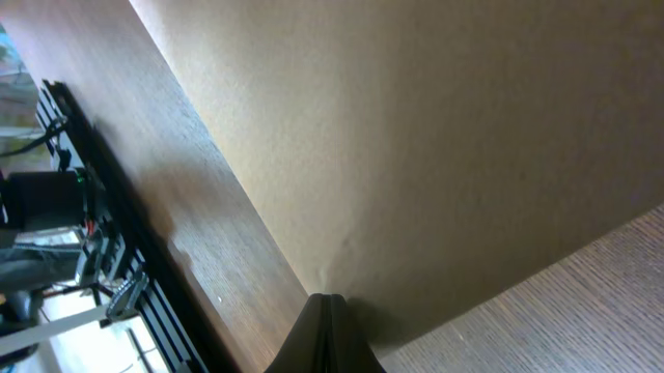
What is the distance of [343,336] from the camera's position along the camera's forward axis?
0.07 meters

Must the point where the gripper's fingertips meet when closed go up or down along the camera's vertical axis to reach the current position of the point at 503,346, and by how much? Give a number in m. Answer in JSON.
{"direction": "down", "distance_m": 0.046}

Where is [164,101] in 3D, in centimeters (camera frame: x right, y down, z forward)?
(-15.9, -8.2, 32.5)

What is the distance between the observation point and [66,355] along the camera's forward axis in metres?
2.90

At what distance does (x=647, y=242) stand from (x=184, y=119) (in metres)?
0.32

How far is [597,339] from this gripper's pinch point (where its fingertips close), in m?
0.13

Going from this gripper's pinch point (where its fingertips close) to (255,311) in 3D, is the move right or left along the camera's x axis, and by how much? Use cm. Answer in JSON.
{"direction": "left", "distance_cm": 5.9}

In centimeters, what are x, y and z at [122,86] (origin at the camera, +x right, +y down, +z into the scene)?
(-22.8, -11.0, 36.9)

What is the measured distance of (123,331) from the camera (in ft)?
7.41

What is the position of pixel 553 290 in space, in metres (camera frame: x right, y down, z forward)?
(0.103, 0.048, 0.153)

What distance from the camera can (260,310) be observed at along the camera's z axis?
0.876ft

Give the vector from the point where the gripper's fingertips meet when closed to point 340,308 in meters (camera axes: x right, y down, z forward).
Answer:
(0.003, -0.005, -0.014)

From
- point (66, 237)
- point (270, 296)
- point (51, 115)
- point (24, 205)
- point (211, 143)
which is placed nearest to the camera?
point (270, 296)

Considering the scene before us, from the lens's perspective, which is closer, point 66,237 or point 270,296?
point 270,296

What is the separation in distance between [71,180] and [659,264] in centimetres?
46.2

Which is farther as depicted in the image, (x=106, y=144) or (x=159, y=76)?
(x=106, y=144)

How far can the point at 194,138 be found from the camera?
0.30 metres

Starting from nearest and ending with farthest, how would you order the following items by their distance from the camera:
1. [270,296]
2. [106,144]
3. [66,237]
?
1. [270,296]
2. [66,237]
3. [106,144]

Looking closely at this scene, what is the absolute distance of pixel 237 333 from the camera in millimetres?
286

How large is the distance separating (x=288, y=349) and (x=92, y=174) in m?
0.40

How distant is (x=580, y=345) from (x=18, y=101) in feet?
9.51

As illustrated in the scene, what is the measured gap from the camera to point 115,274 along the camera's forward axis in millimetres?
351

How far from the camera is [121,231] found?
1.106ft

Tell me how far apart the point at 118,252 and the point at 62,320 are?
6.658 feet

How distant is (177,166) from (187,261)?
0.301 ft

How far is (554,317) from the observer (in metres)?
0.15

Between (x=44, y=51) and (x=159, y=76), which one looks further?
(x=44, y=51)
